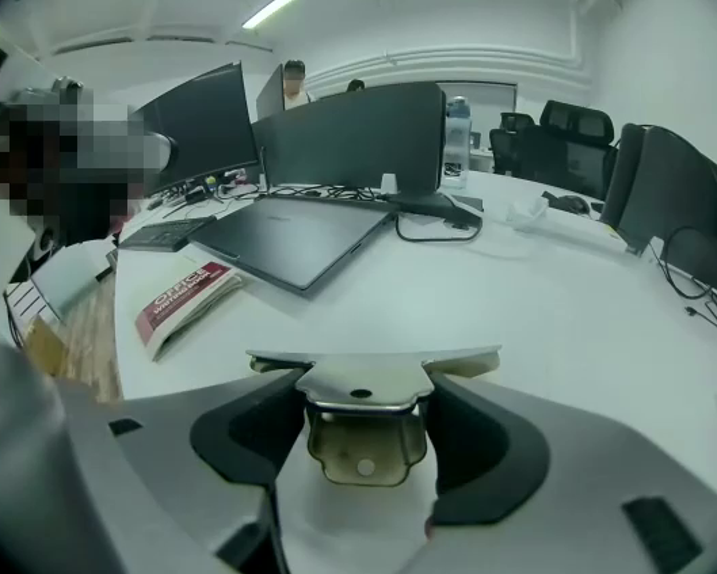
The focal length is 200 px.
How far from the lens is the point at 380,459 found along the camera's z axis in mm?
76

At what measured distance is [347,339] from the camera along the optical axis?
0.17m

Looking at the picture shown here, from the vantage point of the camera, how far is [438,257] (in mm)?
256

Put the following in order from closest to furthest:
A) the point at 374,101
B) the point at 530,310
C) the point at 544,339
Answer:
the point at 544,339
the point at 530,310
the point at 374,101

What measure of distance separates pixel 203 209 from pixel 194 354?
697 millimetres

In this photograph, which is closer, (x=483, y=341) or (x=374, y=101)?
(x=483, y=341)

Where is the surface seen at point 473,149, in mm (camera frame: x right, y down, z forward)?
(1595, -1909, 2246)

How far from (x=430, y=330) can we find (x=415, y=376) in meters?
0.08

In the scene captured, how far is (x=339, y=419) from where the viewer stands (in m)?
0.08

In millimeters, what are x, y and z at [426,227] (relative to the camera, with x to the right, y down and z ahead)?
(116, -102, 330)

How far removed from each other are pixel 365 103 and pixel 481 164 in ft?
10.15

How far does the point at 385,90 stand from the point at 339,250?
15.29 inches

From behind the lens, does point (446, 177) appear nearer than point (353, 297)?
No

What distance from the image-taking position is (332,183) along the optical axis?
0.56 metres

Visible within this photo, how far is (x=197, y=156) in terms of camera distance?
0.57m

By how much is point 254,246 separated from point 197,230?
0.868 feet

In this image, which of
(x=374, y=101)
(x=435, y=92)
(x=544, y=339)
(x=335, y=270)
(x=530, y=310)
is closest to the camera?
(x=544, y=339)

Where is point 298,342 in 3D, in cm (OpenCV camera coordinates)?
(-5.2, 4.9, 17.4)

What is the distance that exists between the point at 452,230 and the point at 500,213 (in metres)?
0.17

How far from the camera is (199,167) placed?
60.3 centimetres

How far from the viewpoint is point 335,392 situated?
85 mm

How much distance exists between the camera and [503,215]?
1.183ft
